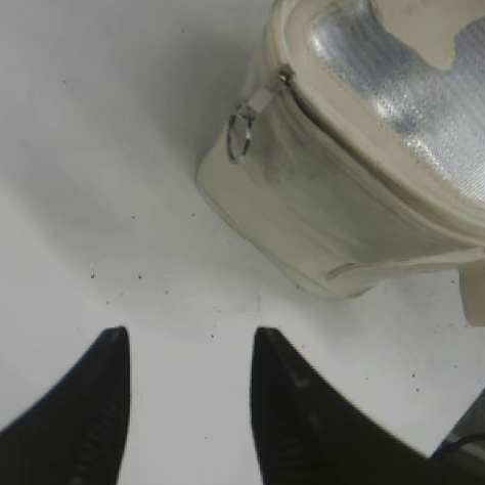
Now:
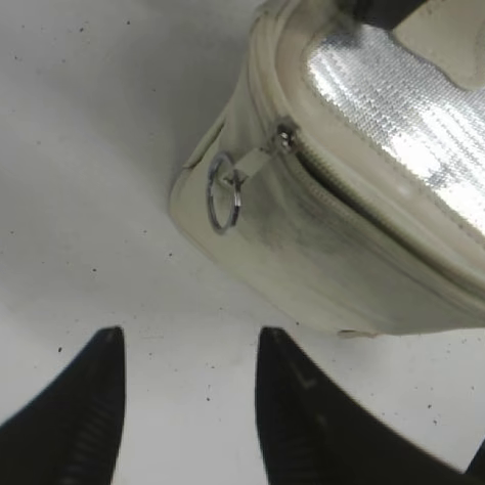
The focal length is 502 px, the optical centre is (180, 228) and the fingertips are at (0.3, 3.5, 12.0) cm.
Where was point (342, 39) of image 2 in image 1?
[339, 20]
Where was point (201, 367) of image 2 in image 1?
[209, 310]
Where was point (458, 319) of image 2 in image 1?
[415, 239]
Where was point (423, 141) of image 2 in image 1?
[395, 100]
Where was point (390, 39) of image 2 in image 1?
[377, 25]
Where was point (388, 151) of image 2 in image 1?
[365, 104]
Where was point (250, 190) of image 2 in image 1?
[257, 130]
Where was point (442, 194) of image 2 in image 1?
[405, 138]
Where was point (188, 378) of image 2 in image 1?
[198, 318]
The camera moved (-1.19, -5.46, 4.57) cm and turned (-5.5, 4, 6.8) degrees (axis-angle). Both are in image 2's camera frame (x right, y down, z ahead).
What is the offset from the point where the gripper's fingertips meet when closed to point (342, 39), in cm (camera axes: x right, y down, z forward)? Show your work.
In image 1: (339, 20)
Lens distortion: small
Corrected for the turn = (339, 20) rotated by (5.5, -4, -6.8) degrees = (279, -51)
Parallax in y = -51 − 39 = -90 px
Pixels from centre = -51 − 228 = -279 px
Depth = (focal length × move down − pixels from centre × move ahead) / parallax = (502 × (-5.46) − (-279) × 4.57) / (-90) = (-2740.92 − (-1275.03)) / (-90) = -1465.89 / (-90) = 16.3 cm
Right of the camera = (x − centre x) × depth / focal length = (342 − 180) × 16.3 / 502 = 5.3 cm
Down from the camera = (y − centre y) × depth / focal length = (39 − 228) × 16.3 / 502 = -6.1 cm
Offset = (right, down, depth) − fingertips = (5.3, -6.1, 16.3) − (0.3, 3.5, 12.0) = (5.0, -9.6, 4.3) cm
Would closing now pinch that exact spot? no
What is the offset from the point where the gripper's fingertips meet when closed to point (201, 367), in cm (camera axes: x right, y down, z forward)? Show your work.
In image 1: (209, 310)
Lens distortion: small
Corrected for the turn = (209, 310) rotated by (5.5, -4, -6.8) degrees = (180, 259)
Parallax in y = 259 − 367 = -108 px
Pixels from centre = 259 − 228 = 31 px
Depth = (focal length × move down − pixels from centre × move ahead) / parallax = (502 × (-5.46) − 31 × 4.57) / (-108) = (-2740.92 − 141.67) / (-108) = -2882.59 / (-108) = 26.7 cm
Right of the camera = (x − centre x) × depth / focal length = (201 − 180) × 26.7 / 502 = 1.1 cm
Down from the camera = (y − centre y) × depth / focal length = (367 − 228) × 26.7 / 502 = 7.4 cm
Offset = (right, down, depth) − fingertips = (1.1, 7.4, 26.7) − (0.3, 3.5, 12.0) = (0.8, 3.9, 14.7) cm
Would closing now pinch that exact spot? no
